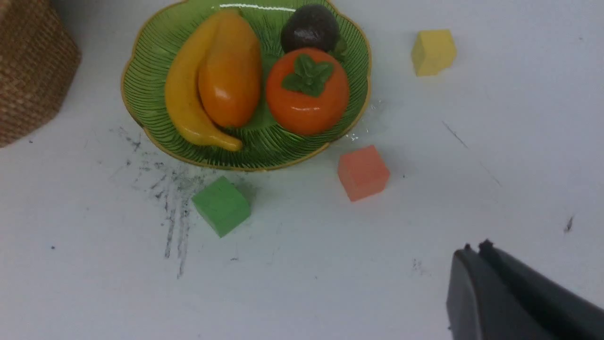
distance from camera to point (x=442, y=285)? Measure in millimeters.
377
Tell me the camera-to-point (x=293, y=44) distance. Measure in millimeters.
449
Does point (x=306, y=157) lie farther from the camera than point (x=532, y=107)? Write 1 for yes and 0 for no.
0
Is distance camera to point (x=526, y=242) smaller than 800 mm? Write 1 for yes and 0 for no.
1
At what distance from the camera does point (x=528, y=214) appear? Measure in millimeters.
415
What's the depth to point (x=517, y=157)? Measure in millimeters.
448
